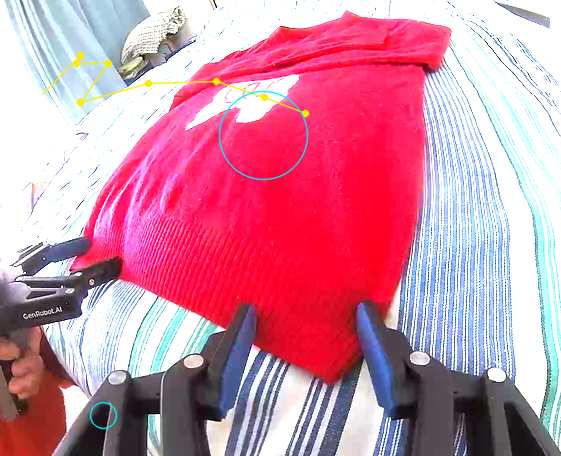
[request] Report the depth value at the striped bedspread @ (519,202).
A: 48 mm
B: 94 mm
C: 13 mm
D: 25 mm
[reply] B
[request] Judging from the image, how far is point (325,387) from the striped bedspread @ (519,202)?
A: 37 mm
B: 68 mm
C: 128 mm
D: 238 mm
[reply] C
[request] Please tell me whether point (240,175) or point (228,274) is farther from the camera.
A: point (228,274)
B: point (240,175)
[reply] B
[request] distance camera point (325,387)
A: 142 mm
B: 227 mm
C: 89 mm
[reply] C
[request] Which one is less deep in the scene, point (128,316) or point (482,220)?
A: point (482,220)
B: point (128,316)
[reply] A
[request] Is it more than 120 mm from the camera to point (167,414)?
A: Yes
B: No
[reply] B
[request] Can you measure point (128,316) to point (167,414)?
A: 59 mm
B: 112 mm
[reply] B
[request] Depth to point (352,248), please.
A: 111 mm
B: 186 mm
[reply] A
